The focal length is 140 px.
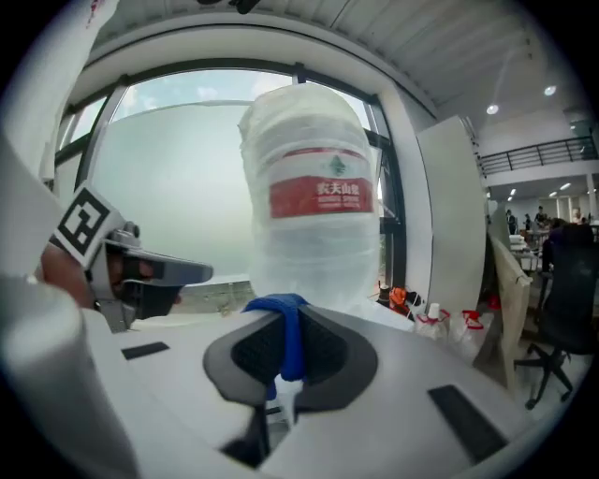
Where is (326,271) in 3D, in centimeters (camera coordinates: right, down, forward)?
(3.8, 4.8, 19.1)

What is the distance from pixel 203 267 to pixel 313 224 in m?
0.15

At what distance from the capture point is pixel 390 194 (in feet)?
3.92

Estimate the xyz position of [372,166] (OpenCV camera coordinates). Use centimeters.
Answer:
(13.9, -13.2, 23.1)

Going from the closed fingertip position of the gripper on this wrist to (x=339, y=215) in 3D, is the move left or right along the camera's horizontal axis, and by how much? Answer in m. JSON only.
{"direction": "right", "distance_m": 0.063}

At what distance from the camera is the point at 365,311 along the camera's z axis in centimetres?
29.6

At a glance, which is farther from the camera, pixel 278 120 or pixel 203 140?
pixel 203 140

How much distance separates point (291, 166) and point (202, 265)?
0.582ft

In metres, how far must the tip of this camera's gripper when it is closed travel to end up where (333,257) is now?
0.10

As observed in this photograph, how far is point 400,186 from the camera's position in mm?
1123

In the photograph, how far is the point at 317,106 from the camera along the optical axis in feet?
0.56

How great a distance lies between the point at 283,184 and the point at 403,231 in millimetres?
1357

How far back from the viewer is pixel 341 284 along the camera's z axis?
0.646 feet

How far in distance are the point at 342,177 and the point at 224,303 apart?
126.3cm

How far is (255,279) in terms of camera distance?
0.824 feet

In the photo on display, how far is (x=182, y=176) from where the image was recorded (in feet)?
2.16

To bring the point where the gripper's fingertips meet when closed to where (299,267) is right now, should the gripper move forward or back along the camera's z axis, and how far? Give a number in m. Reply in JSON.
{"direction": "forward", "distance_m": 0.090}

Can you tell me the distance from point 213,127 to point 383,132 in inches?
60.64

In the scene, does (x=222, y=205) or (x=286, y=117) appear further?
(x=222, y=205)

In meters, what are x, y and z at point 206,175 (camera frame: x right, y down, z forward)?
(-0.544, -0.364, 0.706)

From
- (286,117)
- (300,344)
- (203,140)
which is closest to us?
(300,344)

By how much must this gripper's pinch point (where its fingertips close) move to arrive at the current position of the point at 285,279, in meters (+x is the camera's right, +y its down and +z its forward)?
(-0.013, 0.010, 0.101)

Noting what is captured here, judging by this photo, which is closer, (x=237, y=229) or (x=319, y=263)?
(x=319, y=263)

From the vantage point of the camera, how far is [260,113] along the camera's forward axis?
0.654 ft

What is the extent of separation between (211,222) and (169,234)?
0.869 feet

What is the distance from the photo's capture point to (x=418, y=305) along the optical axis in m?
0.88

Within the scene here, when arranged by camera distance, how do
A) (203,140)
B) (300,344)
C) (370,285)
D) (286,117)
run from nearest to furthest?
(300,344)
(286,117)
(370,285)
(203,140)
